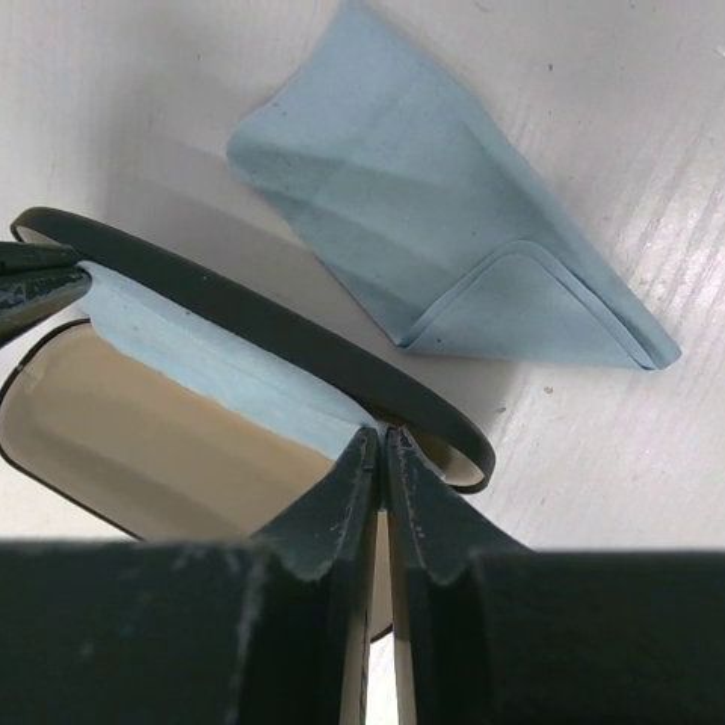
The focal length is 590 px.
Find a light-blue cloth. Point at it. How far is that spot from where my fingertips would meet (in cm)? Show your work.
Where the fingertips would meet: pixel (381, 440), depth ≈ 14.9 cm
Light-blue cloth: pixel (376, 154), depth ≈ 17.5 cm
Ahead = object depth - fingertip depth = 17.5 - 14.9 = 2.6 cm
Right of the fingertips ≈ -0.2 cm
Down from the fingertips ≈ -8.2 cm
Total distance = √(ahead² + right² + down²) = √(2.6² + (-0.2)² + (-8.2)²) = 8.6 cm
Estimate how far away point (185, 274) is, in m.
0.160
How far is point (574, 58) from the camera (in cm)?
15.4
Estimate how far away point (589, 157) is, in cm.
16.1
